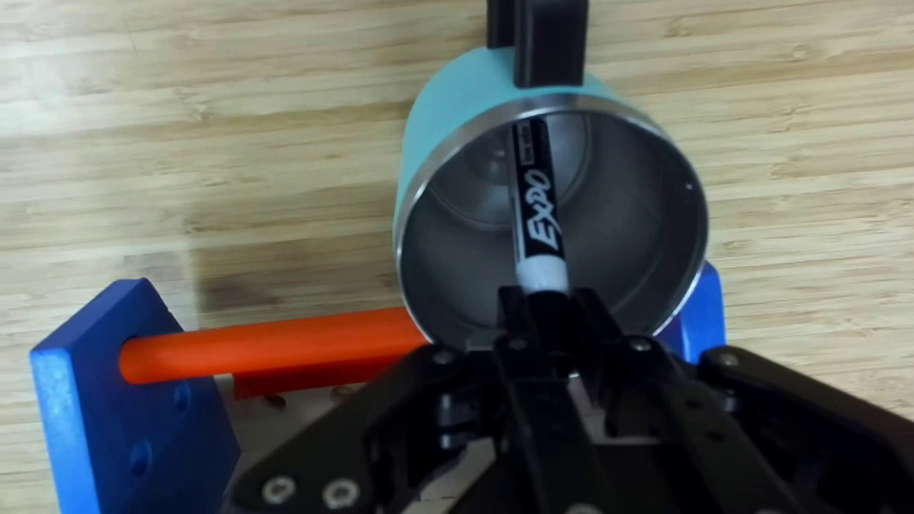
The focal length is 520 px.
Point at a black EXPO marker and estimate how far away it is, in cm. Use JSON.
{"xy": [540, 265], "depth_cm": 16.5}
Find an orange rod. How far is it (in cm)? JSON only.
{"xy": [340, 340], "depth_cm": 21.2}
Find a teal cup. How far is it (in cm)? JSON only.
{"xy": [633, 208], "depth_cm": 19.9}
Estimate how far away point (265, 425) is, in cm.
30.2
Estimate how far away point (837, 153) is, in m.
0.257
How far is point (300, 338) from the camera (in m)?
0.212
